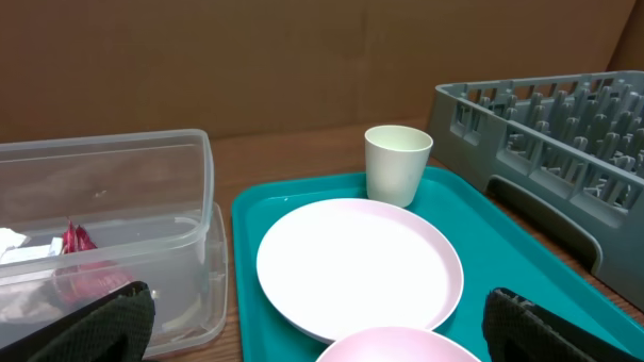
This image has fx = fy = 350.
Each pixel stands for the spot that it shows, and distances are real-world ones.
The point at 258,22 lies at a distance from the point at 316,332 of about 0.463 meters.
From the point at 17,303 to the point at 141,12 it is 0.421 meters.
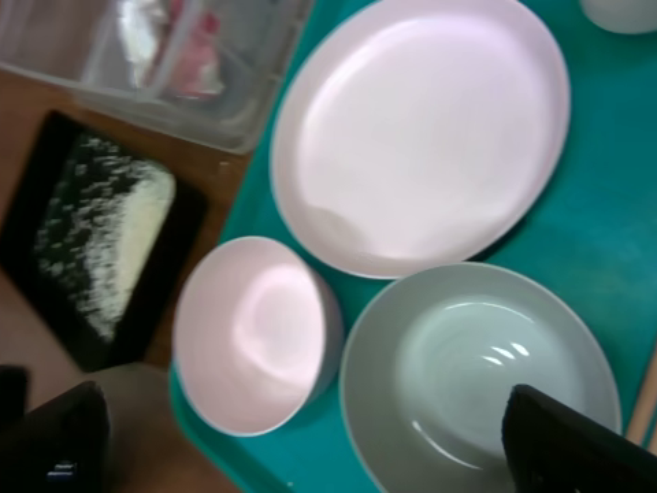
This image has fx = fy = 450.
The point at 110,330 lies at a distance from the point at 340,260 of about 0.262 meters.
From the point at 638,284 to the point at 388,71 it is 0.194 meters.
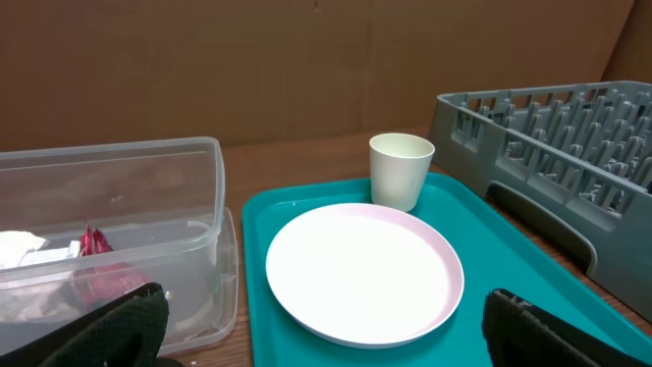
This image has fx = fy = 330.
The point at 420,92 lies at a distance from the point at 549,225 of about 0.383 meters.
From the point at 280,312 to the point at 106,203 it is 0.240 meters.
